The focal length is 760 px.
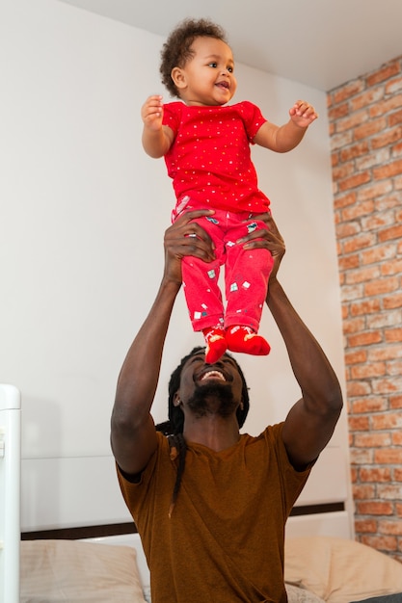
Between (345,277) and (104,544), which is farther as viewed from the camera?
(345,277)

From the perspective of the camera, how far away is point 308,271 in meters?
3.69

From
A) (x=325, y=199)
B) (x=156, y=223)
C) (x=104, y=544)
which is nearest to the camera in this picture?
(x=104, y=544)

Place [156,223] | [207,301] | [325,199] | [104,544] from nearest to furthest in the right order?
[207,301], [104,544], [156,223], [325,199]

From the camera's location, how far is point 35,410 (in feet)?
8.89

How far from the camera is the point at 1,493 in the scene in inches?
76.2

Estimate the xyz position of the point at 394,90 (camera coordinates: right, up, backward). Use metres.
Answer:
(0.91, 0.99, -3.57)

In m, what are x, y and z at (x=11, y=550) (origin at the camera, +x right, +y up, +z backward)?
(-0.47, -0.61, -1.87)

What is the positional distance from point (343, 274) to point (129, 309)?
4.07 feet

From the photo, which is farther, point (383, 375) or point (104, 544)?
point (383, 375)

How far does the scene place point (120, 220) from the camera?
310 cm

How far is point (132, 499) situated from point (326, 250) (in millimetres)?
2116

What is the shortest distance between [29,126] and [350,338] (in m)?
1.80

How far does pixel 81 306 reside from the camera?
9.54ft

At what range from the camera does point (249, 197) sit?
1.91m

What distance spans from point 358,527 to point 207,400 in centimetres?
173

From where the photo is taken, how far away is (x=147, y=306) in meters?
3.09

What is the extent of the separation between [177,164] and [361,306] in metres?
1.92

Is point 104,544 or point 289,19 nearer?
point 104,544

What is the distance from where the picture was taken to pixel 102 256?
9.88ft

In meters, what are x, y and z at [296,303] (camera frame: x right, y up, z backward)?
(0.45, -0.01, -3.60)

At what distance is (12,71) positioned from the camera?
2.91 meters

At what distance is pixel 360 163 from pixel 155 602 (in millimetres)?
2487
